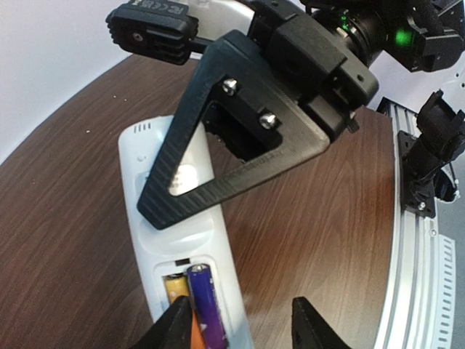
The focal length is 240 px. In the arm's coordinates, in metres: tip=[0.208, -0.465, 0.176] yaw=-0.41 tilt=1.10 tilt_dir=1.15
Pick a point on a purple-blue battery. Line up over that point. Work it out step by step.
Purple-blue battery: at (199, 273)
Going straight down, the gripper lands at: (240, 311)
Error right in the image: about -0.018 m
Error up in the image: about 0.014 m
Image right, in the arm's axes = (cos(yaw), sin(yaw)) = (cos(-0.41), sin(-0.41)) = (0.917, -0.399)
Image up, in the arm's axes = (-sin(yaw), cos(yaw)) = (0.399, 0.917)
Move = error right * image right + error up * image up = -0.018 * (0.917, -0.399) + 0.014 * (0.399, 0.917) = (-0.011, 0.020) m
New position = tip + move = (0.208, -0.465) + (-0.011, 0.020) = (0.197, -0.445) m
Length of the move = sqrt((-0.011)^2 + 0.020^2) = 0.023 m
Lined up before the move (within 0.02 m)? 0.023 >= 0.02, so no
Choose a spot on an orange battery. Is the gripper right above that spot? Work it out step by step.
Orange battery: at (176, 286)
Going straight down, the gripper lands at: (240, 311)
Error right in the image: about -0.029 m
Error up in the image: about 0.008 m
Image right, in the arm's axes = (cos(yaw), sin(yaw)) = (cos(-0.41), sin(-0.41)) = (0.917, -0.399)
Image up, in the arm's axes = (-sin(yaw), cos(yaw)) = (0.399, 0.917)
Move = error right * image right + error up * image up = -0.029 * (0.917, -0.399) + 0.008 * (0.399, 0.917) = (-0.023, 0.019) m
New position = tip + move = (0.208, -0.465) + (-0.023, 0.019) = (0.185, -0.446) m
Length of the move = sqrt((-0.023)^2 + 0.019^2) = 0.030 m
Lined up (within 0.02 m)? 0.030 >= 0.02, so no
